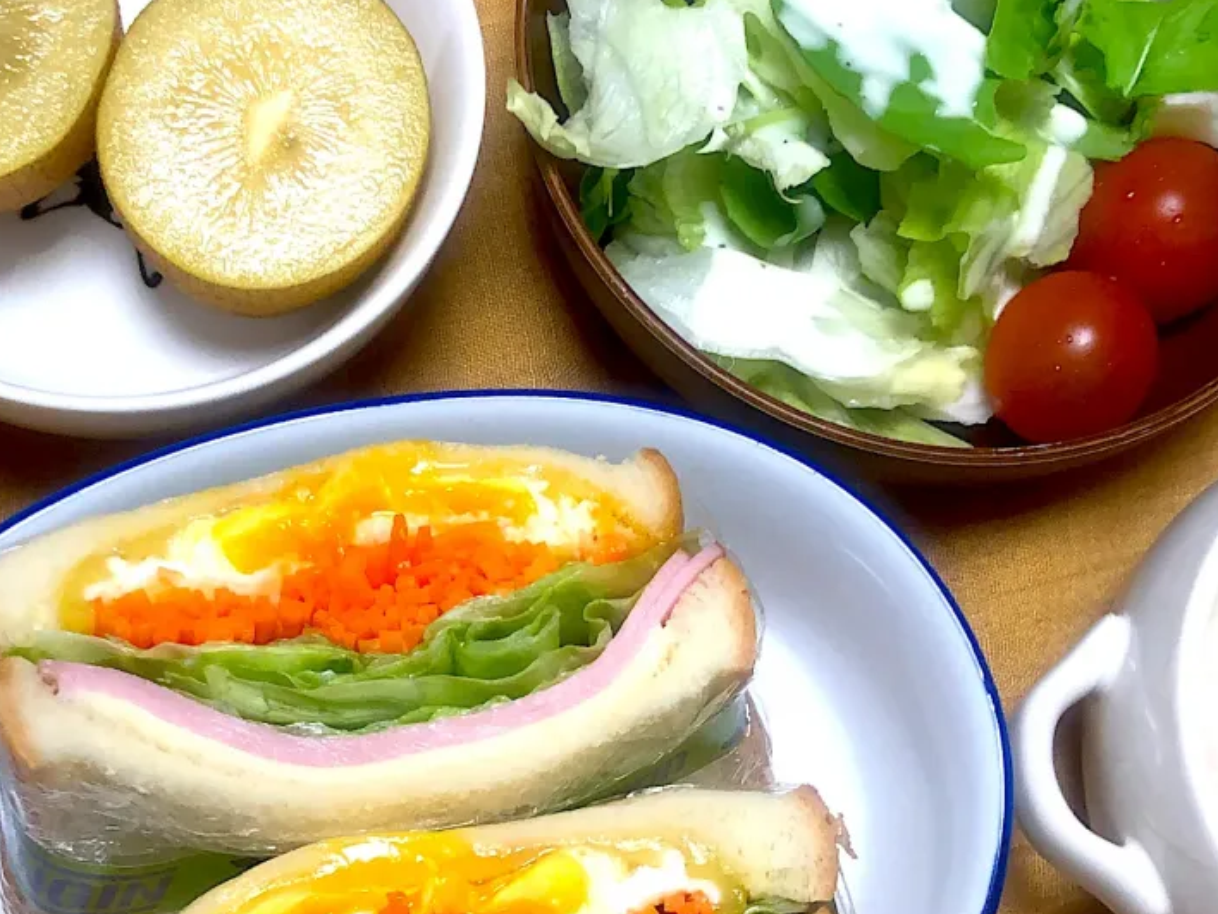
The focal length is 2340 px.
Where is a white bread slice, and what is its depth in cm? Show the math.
Location: (379, 790)
Endpoints: (18, 780), (745, 682)
Span in the image = sqrt((745 - 18)**2 + (780 - 682)**2) = 734 px
Real span ~ 11.2 cm
Distance from the camera = focal length * real span / span in the image = 2340 * 11.2 / 734 = 35.7 cm
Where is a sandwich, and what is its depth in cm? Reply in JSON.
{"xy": [358, 642], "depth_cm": 36.7}
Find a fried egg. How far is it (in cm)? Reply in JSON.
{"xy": [432, 890], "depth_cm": 35.2}
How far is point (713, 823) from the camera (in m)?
0.366
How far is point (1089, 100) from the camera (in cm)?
41.5
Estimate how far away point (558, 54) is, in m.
0.410
